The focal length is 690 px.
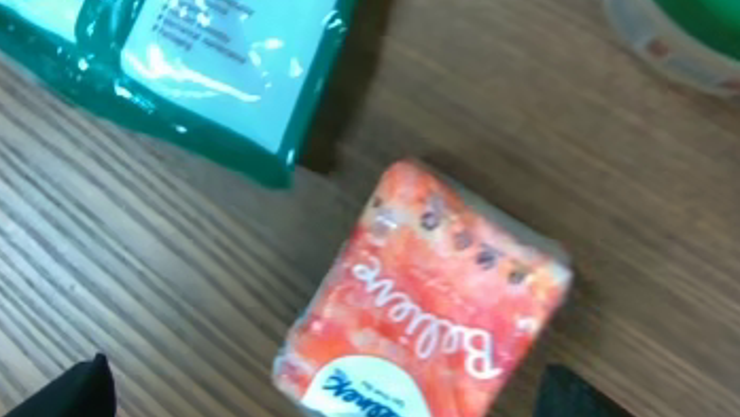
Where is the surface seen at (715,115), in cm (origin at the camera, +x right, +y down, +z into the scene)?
(8.9, -2.5, 18.2)

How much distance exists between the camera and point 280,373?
7.65 inches

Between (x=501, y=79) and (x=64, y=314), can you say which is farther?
(x=64, y=314)

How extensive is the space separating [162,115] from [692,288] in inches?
6.27

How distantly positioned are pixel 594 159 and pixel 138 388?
16.6 cm

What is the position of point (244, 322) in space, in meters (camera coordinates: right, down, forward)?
(-0.041, 0.037, 0.224)

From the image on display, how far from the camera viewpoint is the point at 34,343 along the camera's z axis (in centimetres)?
24.7

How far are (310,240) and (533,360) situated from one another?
73 mm

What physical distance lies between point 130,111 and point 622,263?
15.1 cm

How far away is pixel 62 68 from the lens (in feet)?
0.713

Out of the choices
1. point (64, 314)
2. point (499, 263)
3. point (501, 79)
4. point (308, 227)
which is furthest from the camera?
point (64, 314)

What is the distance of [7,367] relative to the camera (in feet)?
0.825

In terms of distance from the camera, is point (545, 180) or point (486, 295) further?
point (545, 180)

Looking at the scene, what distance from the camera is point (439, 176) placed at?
0.623 ft

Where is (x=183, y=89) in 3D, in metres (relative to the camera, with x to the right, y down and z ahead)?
(-0.057, -0.036, 0.204)

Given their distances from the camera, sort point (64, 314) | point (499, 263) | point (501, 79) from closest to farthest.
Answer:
point (499, 263)
point (501, 79)
point (64, 314)

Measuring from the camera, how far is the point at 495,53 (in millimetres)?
194

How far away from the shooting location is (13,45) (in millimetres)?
216

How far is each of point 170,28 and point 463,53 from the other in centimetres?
8.8

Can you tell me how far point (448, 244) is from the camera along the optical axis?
0.176 meters

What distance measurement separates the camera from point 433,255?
0.582 feet

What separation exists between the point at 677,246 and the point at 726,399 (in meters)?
0.041
